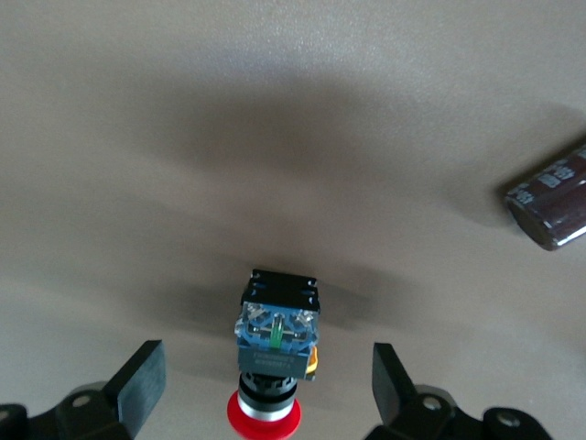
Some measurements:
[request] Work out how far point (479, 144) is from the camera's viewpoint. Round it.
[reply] Approx. 6 inches
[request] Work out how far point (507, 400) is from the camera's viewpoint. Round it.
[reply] Approx. 8 inches
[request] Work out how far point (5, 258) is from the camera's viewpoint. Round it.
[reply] Approx. 7 inches
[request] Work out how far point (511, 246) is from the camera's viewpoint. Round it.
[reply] Approx. 7 inches
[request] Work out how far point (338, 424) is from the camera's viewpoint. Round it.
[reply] Approx. 8 inches
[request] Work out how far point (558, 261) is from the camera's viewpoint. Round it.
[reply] Approx. 7 inches
